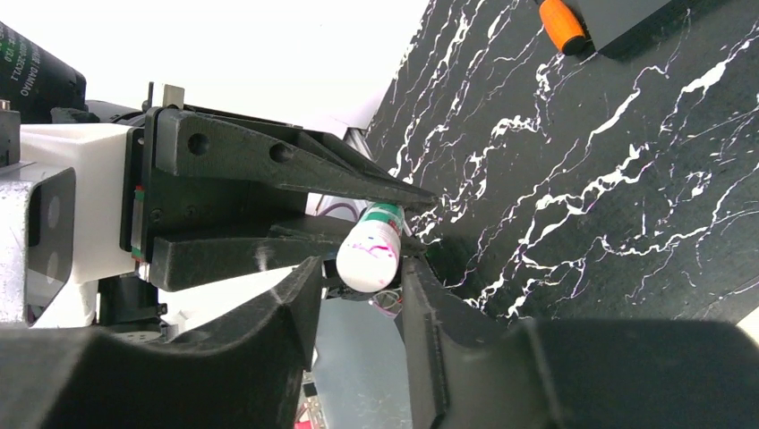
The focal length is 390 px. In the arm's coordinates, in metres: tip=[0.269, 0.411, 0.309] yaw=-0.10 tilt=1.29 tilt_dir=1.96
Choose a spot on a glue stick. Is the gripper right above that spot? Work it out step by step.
Glue stick: pixel (370, 248)
Going straight down, the gripper lands at: (678, 266)
Error right in the image ≈ 0.025 m (measured parallel to the ground, though from here the point appears left of the landing spot)
Error up in the image ≈ 0.004 m
Image right, in the arm's axes = (cos(yaw), sin(yaw)) = (cos(-0.10), sin(-0.10)) = (0.995, -0.100)
Image up, in the arm's axes = (-sin(yaw), cos(yaw)) = (0.100, 0.995)
Move = error right * image right + error up * image up = 0.025 * (0.995, -0.100) + 0.004 * (0.100, 0.995) = (0.025, 0.001) m
New position = tip + move = (0.269, 0.411) + (0.025, 0.001) = (0.294, 0.412) m
Length of the move = sqrt(0.025^2 + 0.001^2) = 0.025 m
Lined up (within 0.02 m)? 0.025 >= 0.02, so no
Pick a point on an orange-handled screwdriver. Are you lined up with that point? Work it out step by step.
Orange-handled screwdriver: pixel (562, 26)
Going straight down, the gripper lands at: (678, 266)
Error right in the image ≈ -0.058 m
Error up in the image ≈ 0.226 m
Image right, in the arm's axes = (cos(yaw), sin(yaw)) = (cos(-0.10), sin(-0.10)) = (0.995, -0.100)
Image up, in the arm's axes = (-sin(yaw), cos(yaw)) = (0.100, 0.995)
Move = error right * image right + error up * image up = -0.058 * (0.995, -0.100) + 0.226 * (0.100, 0.995) = (-0.035, 0.231) m
New position = tip + move = (0.269, 0.411) + (-0.035, 0.231) = (0.234, 0.642) m
Length of the move = sqrt((-0.035)^2 + 0.231^2) = 0.234 m
Lined up (within 0.02 m)? 0.234 >= 0.02, so no
